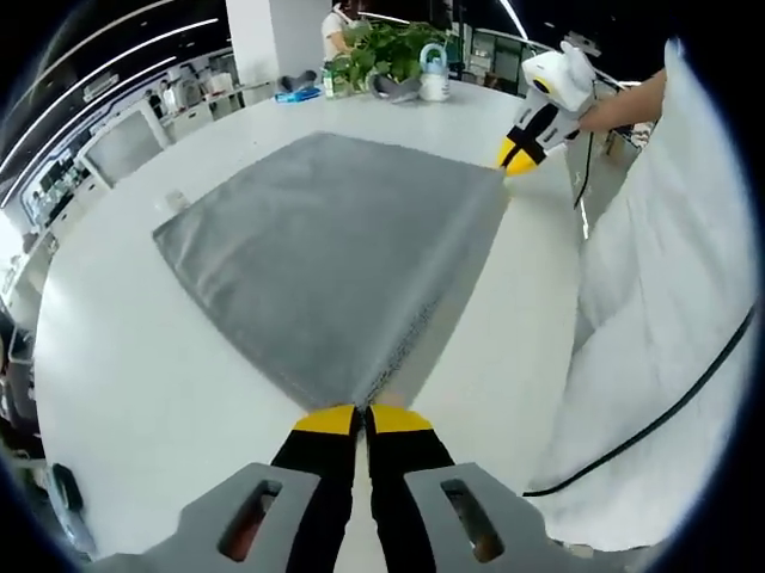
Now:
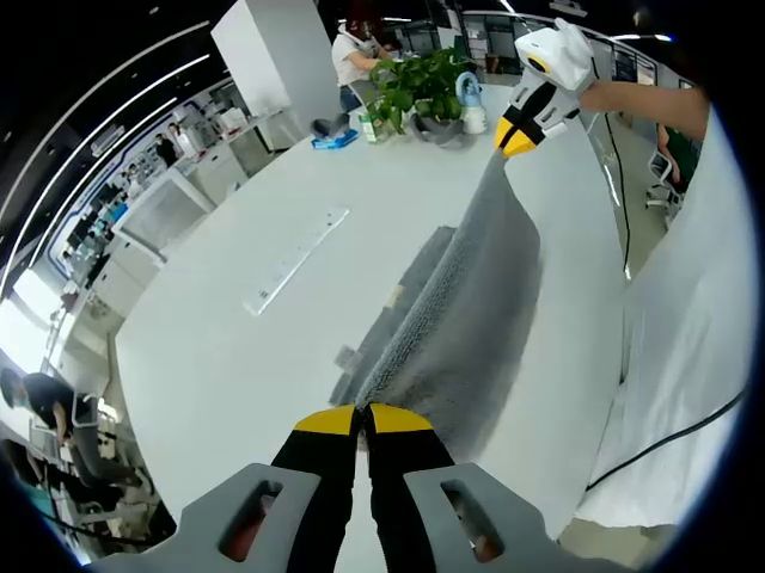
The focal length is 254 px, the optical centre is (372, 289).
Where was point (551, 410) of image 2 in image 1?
[458, 322]
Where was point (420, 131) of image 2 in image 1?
[377, 92]
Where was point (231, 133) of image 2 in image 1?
[214, 94]
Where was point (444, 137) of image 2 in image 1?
[397, 93]
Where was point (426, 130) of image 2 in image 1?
[384, 92]
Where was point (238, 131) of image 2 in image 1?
[221, 94]
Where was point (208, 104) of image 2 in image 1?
[204, 69]
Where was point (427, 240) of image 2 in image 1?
[338, 151]
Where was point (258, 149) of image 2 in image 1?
hidden
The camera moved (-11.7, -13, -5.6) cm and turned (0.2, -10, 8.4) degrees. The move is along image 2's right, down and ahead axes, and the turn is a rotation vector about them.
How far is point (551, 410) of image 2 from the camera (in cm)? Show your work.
Match in image 1: (458, 322)
Lens distortion: too large to triangulate
Estimated depth ≈ 22.1 cm
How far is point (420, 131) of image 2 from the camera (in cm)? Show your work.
Match in image 1: (377, 92)
Lens distortion: too large to triangulate
Estimated depth ≈ 64.8 cm
